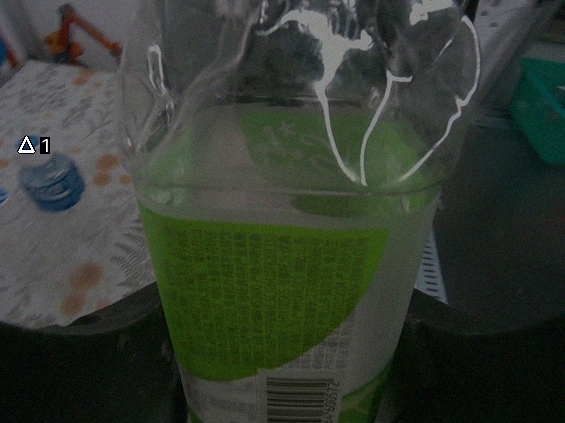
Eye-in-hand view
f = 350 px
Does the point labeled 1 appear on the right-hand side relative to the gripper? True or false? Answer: False
